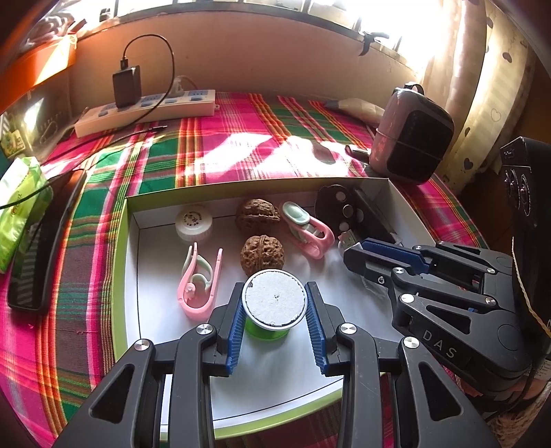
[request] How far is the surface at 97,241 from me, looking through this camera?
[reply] Roughly 13.0 cm
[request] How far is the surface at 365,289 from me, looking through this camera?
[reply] Roughly 15.4 cm
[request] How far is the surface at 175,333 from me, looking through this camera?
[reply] Roughly 10.8 cm
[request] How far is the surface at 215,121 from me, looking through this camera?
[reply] Roughly 27.4 cm
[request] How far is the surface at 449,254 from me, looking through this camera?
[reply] Roughly 11.5 cm
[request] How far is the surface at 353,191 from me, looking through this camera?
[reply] Roughly 18.1 cm
